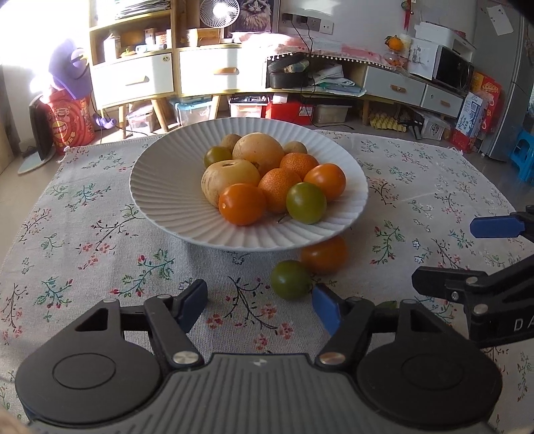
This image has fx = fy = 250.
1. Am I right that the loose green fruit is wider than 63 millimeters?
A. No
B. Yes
A
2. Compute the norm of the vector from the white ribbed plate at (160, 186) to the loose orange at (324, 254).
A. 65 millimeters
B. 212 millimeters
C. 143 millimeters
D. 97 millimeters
C
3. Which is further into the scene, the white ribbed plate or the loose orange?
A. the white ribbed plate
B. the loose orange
A
